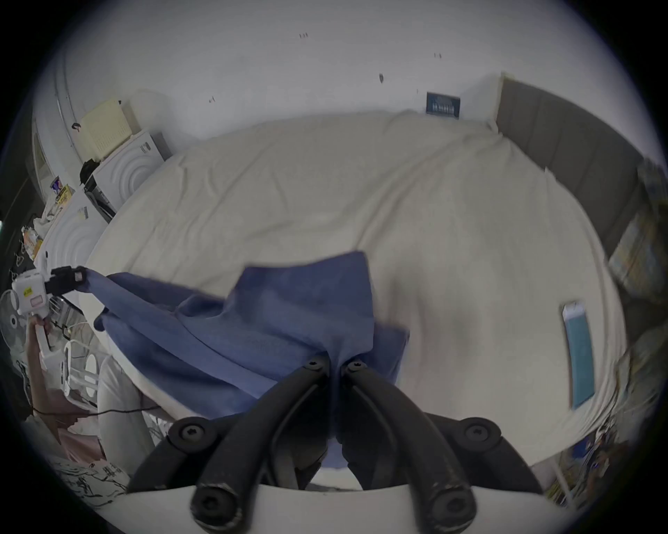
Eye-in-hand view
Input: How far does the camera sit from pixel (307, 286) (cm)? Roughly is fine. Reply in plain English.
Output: Along the camera's viewing axis, pixel (307, 286) is 22 cm out.
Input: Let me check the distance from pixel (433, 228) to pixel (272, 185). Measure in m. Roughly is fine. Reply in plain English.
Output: Pixel (272, 185) lies at a distance from pixel (433, 228) of about 0.32 m.
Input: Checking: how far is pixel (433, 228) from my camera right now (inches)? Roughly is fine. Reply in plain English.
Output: Pixel (433, 228) lies at roughly 10 in from the camera.
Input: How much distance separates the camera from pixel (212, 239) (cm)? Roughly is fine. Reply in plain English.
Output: Along the camera's viewing axis, pixel (212, 239) is 32 cm out.
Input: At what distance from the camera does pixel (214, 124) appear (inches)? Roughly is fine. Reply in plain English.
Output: Pixel (214, 124) is at a depth of 36 in.
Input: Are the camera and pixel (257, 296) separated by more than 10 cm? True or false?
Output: true
